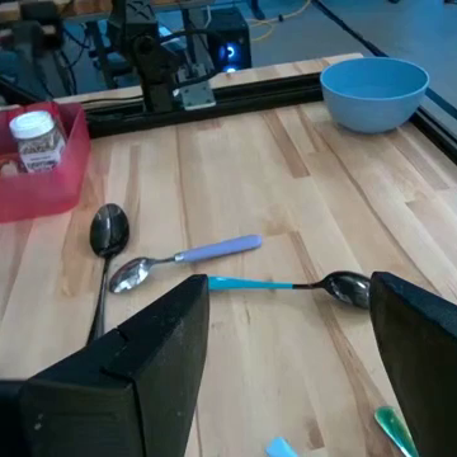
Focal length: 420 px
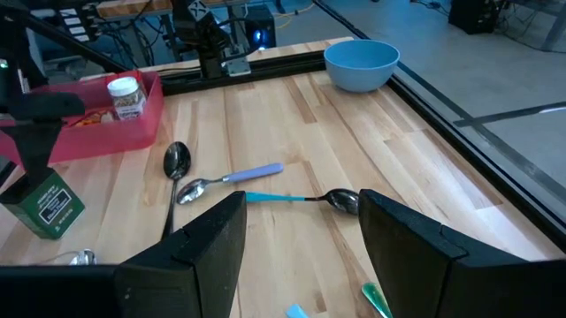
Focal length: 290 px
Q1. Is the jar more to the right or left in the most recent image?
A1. Left.

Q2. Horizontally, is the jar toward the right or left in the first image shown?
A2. Left.

